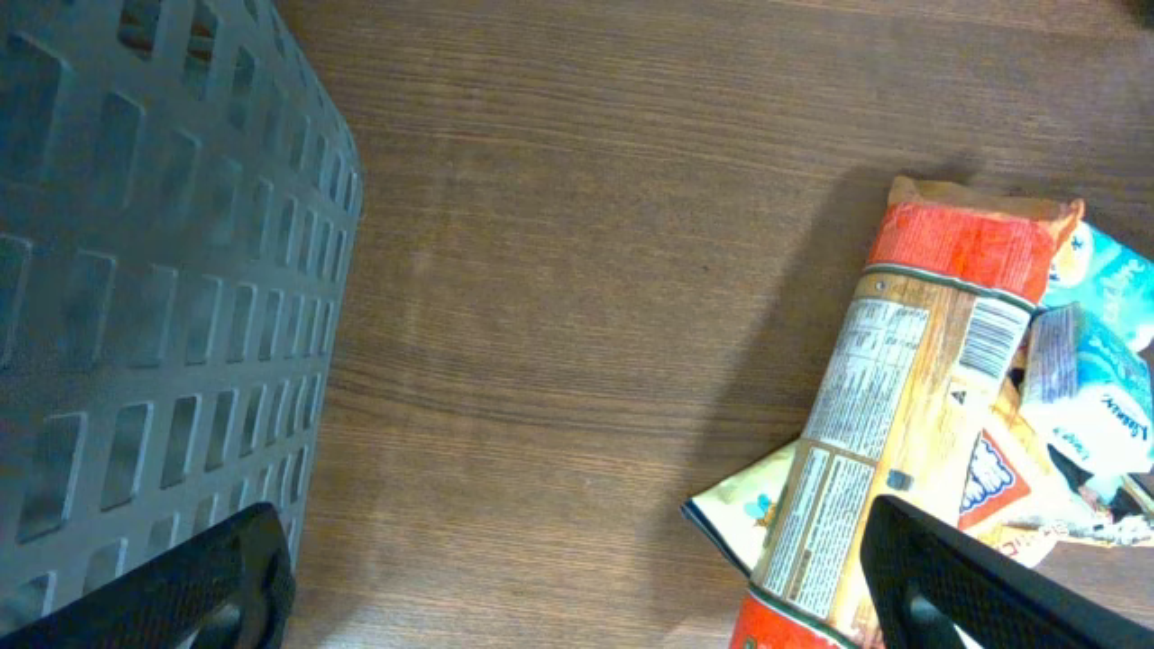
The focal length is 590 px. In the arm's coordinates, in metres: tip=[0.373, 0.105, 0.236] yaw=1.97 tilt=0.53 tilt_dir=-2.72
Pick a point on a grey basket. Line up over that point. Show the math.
Grey basket: at (183, 164)
Going straight down, the gripper lands at: (582, 415)
Gap right in the image ≈ -0.112 m
Gap up in the image ≈ 0.083 m
Image right, in the arm's axes = (cos(yaw), sin(yaw)) = (cos(1.97), sin(1.97)) = (-0.389, 0.921)
Image up, in the arm's axes = (-sin(yaw), cos(yaw)) = (-0.921, -0.389)
Move = gap right × image right + gap up × image up = -0.112 × (-0.389, 0.921) + 0.083 × (-0.921, -0.389) = (-0.033, -0.135) m
Goal = tip + move = (0.373, 0.105) + (-0.033, -0.135) = (0.340, -0.030) m
Distance to move = √((-0.033)² + (-0.135)²) = 0.139 m
Lined up before the move (within 0.02 m)? 0.139 ≥ 0.02, so no
